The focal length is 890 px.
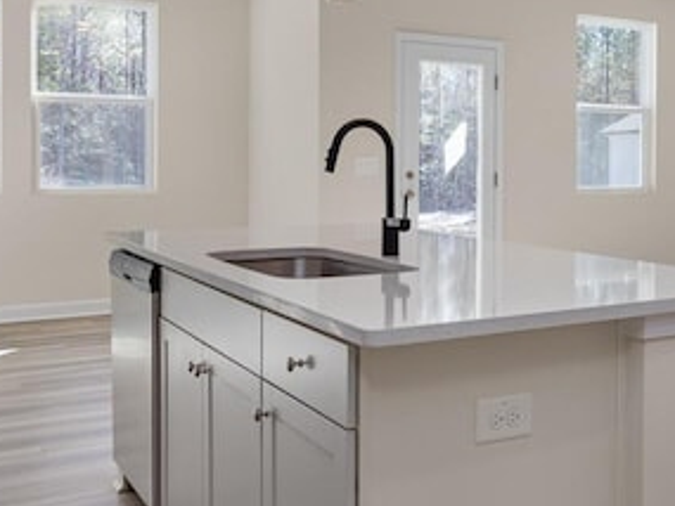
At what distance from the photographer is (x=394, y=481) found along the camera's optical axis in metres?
1.64

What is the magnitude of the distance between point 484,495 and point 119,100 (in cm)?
564

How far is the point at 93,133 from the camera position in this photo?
6.78 metres

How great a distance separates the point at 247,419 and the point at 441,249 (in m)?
0.80

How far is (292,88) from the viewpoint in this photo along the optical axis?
6.40m

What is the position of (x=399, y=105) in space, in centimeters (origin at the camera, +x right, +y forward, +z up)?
(44, 635, 106)

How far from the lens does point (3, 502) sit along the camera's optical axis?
332 cm

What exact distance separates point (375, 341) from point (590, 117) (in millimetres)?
6163

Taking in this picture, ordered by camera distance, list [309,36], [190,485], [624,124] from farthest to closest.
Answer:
[624,124]
[309,36]
[190,485]

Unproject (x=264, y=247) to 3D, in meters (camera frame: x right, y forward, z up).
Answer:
(-0.21, 2.82, 0.02)

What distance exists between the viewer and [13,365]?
535cm

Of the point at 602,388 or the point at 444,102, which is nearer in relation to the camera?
the point at 602,388

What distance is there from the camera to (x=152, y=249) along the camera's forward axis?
2.82m

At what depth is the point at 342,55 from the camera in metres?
6.09

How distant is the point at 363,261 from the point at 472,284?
66 cm

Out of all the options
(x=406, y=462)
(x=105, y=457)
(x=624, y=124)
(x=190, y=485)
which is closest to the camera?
(x=406, y=462)

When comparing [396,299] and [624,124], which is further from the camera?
[624,124]

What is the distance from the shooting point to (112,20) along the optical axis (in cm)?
679

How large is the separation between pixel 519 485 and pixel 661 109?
20.7ft

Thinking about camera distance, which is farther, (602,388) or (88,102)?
(88,102)

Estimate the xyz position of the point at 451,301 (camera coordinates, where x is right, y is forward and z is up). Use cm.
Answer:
(22, 171, -9)

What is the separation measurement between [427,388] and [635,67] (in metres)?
6.42

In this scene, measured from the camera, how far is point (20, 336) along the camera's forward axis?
20.1ft
